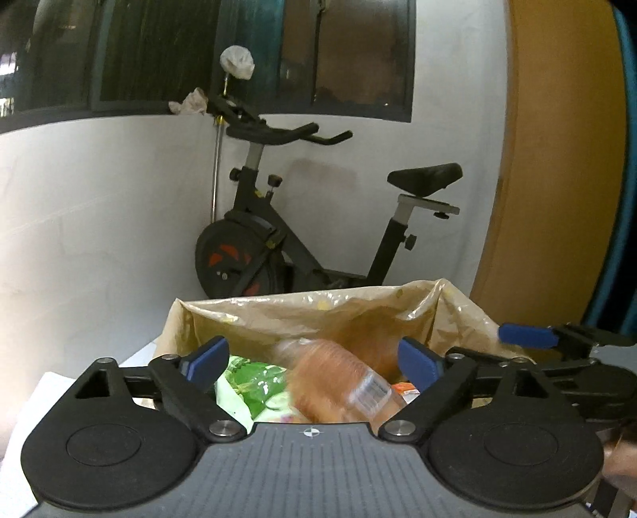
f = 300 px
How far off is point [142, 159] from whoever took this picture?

Roughly 99.7cm.

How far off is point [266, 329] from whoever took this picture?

Roughly 27.7cm.

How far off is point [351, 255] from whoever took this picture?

Roughly 132.8cm.

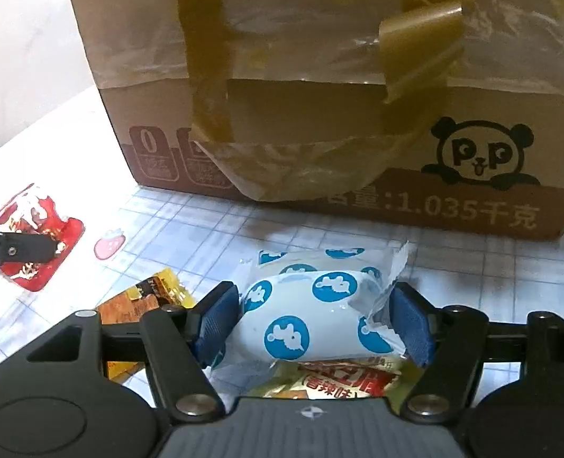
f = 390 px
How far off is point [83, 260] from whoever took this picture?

Roughly 24.2cm.

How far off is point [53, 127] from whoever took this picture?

Roughly 49.4cm.

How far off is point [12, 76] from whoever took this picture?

Roughly 87.7cm.

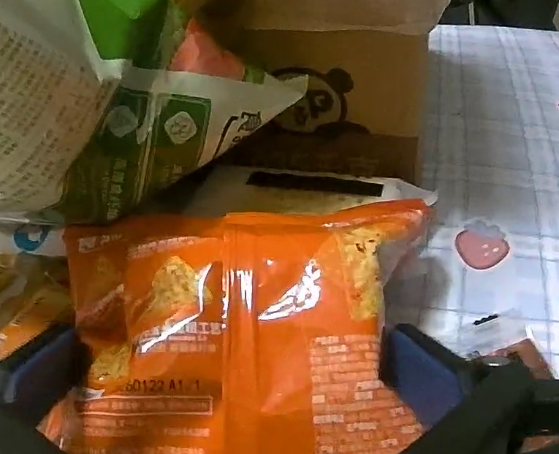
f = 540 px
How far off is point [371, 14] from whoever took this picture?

Roughly 19.7cm.

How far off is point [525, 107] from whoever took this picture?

Roughly 31.8cm.

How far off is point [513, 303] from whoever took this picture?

Roughly 20.0cm.

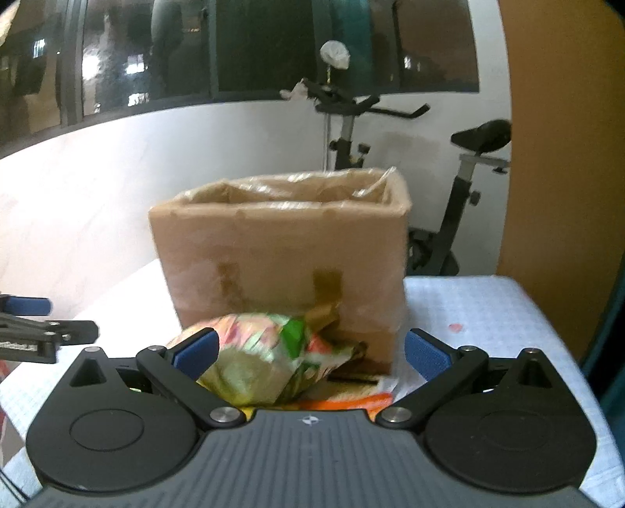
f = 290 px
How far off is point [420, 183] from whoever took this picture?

Roughly 130.9cm.

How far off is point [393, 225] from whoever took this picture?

Roughly 24.6cm.

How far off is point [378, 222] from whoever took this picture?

Roughly 24.8cm.

